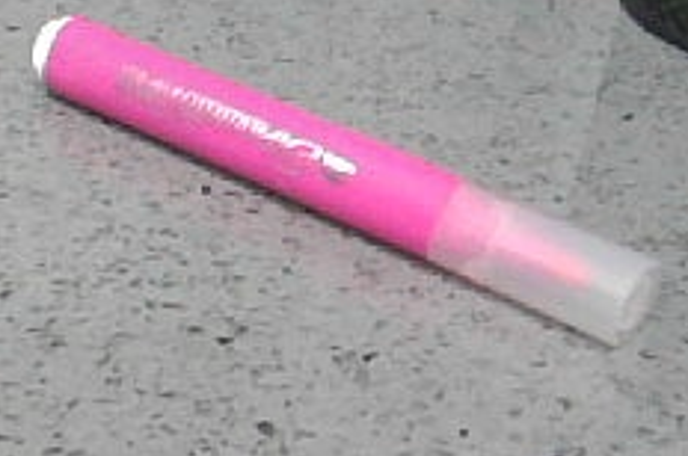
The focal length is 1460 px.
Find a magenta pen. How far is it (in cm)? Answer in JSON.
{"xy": [354, 179], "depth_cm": 25.8}
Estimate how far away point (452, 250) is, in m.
0.249
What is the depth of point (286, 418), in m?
0.218
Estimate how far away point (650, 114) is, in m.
0.309
